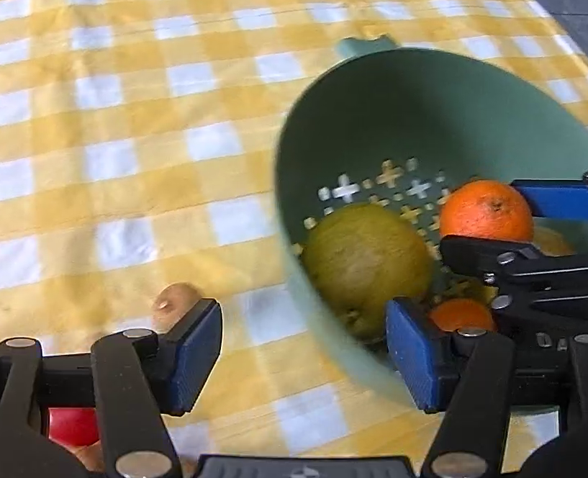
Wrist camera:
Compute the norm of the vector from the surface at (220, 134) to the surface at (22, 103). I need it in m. Roughly 0.133 m
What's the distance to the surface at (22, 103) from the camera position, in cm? Roughly 30.7 cm
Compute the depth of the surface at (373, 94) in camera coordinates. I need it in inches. Roughly 11.1 in
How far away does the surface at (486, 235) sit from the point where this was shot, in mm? Roughly 227 mm
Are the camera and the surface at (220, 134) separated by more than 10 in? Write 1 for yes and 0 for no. 1
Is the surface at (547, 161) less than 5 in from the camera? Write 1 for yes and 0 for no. 0
